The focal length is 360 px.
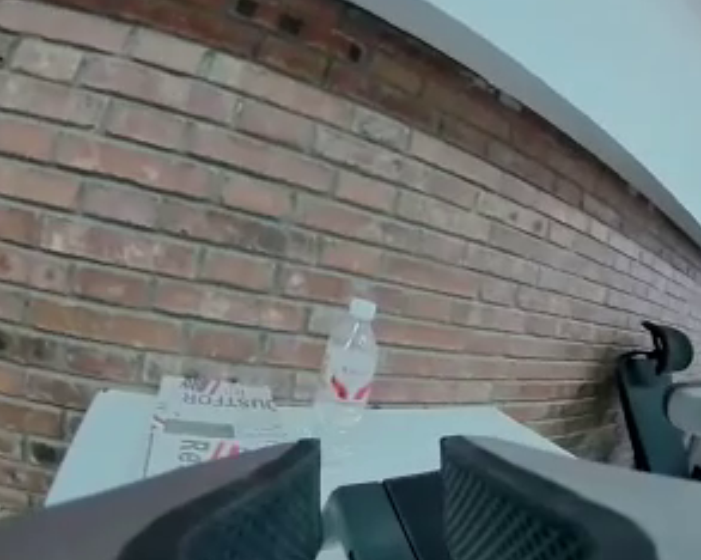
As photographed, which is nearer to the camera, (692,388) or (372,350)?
(692,388)

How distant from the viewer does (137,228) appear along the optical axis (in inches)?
19.25

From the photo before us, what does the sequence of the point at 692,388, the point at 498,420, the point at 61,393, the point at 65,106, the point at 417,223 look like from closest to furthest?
the point at 692,388, the point at 65,106, the point at 61,393, the point at 417,223, the point at 498,420

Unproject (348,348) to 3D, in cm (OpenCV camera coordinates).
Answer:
(-0.3, 8.4, 44.3)

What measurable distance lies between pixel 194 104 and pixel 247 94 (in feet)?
0.268

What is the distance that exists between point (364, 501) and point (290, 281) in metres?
0.378

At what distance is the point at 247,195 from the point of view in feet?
1.777

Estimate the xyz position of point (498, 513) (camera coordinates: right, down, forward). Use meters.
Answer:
(0.035, 0.057, 0.075)

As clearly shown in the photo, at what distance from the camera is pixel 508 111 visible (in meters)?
0.707

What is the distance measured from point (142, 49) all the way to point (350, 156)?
370mm

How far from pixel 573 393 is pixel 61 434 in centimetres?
123.7

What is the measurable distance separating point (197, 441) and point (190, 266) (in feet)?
0.839

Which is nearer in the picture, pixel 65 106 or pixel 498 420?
pixel 65 106

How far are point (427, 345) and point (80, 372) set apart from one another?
61.4 cm

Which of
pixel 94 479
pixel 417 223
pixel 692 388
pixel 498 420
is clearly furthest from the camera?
pixel 498 420

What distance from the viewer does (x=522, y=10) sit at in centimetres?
51.2

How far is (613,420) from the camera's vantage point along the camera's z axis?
1.116 metres

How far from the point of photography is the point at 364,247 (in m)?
0.630

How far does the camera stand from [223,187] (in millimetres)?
526

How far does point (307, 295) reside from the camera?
1.978 feet

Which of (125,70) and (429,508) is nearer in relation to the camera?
(429,508)

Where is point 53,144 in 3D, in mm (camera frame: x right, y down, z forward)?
(-428, -188, 423)

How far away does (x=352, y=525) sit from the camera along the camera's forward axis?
0.253m
